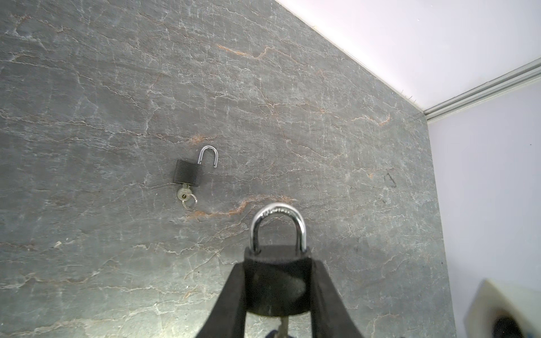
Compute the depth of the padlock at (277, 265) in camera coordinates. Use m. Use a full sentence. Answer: The padlock at (277, 265) lies at roughly 0.084 m from the camera.
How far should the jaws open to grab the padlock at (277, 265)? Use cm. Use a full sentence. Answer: For the padlock at (277, 265), the width is 3.1 cm.
